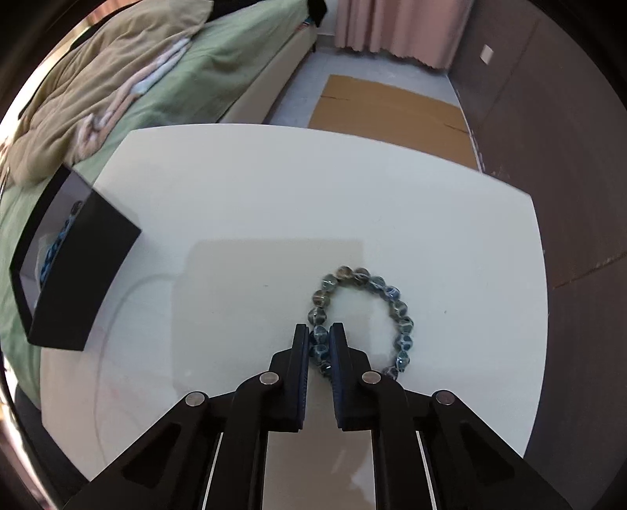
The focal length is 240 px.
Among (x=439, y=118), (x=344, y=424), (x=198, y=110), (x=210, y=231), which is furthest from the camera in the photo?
(x=439, y=118)

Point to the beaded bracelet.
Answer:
(362,314)

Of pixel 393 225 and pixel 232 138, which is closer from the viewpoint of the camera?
pixel 393 225

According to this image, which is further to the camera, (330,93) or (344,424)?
(330,93)

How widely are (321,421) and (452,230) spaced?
144 millimetres

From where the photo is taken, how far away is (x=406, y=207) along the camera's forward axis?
149mm

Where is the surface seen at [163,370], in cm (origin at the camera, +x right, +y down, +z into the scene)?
(-9.3, 6.1, 11.6)

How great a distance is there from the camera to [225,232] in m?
0.14

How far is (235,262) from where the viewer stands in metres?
0.14

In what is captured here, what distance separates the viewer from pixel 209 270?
13.6 cm

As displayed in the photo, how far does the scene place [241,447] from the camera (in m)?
0.05

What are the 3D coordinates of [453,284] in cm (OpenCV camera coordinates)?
(8.5, 0.9, 13.3)

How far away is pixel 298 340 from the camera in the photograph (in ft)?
0.34

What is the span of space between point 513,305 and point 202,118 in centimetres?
50.7

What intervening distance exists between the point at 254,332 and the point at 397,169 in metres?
0.15

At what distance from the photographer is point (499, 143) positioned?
1.924 ft

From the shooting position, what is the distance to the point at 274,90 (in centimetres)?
62.8
